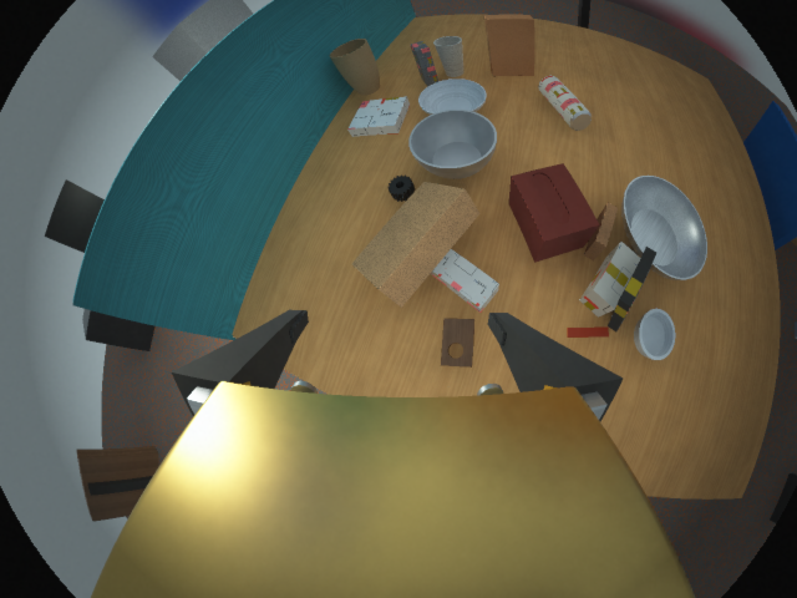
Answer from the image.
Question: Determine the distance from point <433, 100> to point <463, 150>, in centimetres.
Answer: 17.2

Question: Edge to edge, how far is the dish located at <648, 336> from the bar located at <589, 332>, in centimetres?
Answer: 4.5

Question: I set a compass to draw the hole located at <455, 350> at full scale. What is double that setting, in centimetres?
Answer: 2.1

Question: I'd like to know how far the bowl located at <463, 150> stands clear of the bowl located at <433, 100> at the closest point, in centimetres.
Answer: 2.2

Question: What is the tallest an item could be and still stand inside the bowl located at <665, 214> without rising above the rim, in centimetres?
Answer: 4.8

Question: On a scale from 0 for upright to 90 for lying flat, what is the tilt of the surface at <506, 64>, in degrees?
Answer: 0

